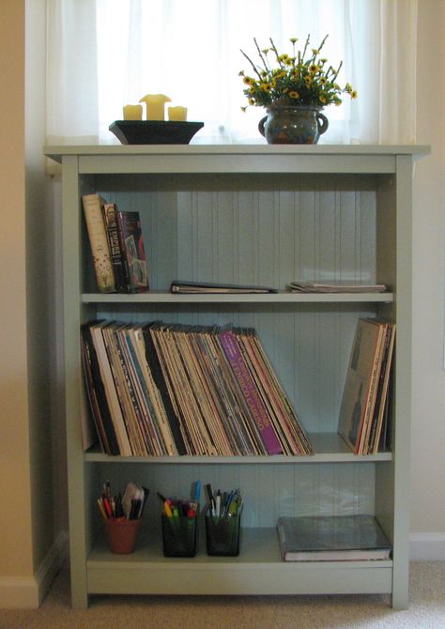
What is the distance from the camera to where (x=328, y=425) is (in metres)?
1.80

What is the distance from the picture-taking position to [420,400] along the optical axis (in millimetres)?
1834

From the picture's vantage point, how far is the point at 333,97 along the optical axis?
1568 millimetres

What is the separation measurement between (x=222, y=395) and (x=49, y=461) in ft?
1.88

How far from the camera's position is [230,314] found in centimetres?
179

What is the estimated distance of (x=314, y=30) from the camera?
1.73 m

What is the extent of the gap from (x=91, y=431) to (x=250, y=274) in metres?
0.59

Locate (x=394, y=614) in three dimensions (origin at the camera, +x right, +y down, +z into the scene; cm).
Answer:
(42, 72, 158)

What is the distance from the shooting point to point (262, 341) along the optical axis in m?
1.79

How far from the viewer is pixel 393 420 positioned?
1560 mm

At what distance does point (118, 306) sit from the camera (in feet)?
5.89

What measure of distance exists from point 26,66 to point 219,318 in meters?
0.80

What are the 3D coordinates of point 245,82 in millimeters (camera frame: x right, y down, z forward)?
(56, -561, 1578)

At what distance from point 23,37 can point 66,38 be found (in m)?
0.20

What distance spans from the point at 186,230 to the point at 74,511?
0.77 metres

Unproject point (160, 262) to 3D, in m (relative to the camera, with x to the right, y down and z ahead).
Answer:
(-0.17, -0.14, 1.78)

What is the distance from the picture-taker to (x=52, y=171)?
1755mm

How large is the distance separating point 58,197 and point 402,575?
4.34 feet
